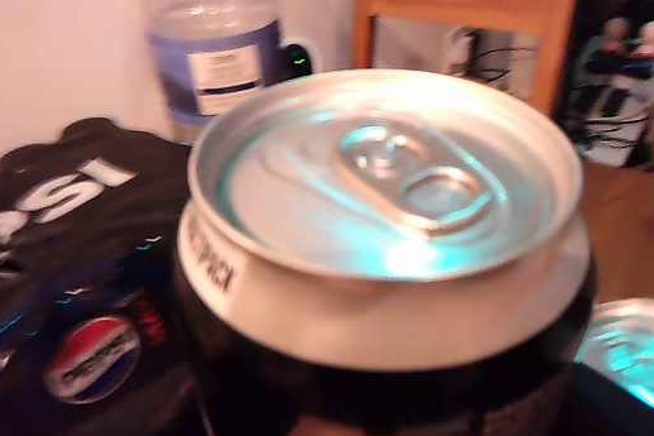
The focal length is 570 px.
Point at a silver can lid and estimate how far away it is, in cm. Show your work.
Position in the image: (355, 175)
Edges: (190, 175), (581, 175)
Span in the image = 581 − 190 = 391 px
Physical span ≈ 5.1 cm
Depth = focal length × physical span ÷ span in the image = 570 × 5.1 ÷ 391 = 7.4 cm
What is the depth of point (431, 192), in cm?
7.3
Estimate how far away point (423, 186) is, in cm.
7.4
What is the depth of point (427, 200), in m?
0.071
